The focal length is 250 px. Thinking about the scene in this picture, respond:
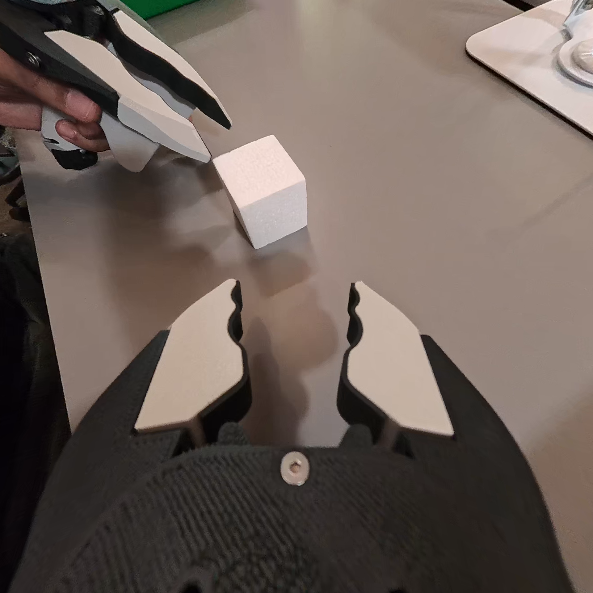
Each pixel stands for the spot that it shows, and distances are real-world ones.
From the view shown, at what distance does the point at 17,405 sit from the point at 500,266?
38.9cm

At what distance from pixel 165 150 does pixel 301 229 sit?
0.167 m

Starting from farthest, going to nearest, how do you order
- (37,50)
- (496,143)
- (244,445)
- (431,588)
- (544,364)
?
(496,143), (544,364), (37,50), (244,445), (431,588)

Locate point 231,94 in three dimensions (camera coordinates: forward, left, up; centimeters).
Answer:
(27.2, 7.1, 22.1)

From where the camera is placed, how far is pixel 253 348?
6.73 inches

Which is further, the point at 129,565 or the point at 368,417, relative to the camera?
the point at 368,417

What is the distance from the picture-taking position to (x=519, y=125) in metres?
0.230

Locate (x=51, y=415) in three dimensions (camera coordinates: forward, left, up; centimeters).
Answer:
(20.8, 20.5, -9.9)

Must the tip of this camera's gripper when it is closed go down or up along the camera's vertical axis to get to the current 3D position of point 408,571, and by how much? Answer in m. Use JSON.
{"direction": "down", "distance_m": 0.050}

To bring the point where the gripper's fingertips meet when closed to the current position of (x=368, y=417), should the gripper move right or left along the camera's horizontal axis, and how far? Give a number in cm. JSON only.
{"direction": "right", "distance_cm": 2.0}

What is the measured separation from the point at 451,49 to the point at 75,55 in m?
0.356

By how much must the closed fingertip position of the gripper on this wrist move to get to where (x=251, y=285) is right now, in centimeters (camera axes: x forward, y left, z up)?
(4.3, 3.4, 0.1)

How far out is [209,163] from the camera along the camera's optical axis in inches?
9.32

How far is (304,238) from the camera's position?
20.0cm

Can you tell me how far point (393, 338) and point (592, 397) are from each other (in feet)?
0.521

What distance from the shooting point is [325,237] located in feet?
0.655

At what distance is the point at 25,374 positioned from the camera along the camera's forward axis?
0.211m

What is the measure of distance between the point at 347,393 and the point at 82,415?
0.607 feet

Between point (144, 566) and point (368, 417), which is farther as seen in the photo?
point (368, 417)

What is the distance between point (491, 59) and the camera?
26.0 cm

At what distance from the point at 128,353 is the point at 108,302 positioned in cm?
4.6

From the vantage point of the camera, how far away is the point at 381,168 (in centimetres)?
22.2

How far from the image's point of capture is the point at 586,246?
7.20 inches

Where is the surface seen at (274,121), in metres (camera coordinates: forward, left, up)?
(0.253, 0.022, 0.178)

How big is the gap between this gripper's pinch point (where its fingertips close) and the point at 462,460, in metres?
0.107

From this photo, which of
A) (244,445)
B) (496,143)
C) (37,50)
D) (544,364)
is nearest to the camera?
(244,445)
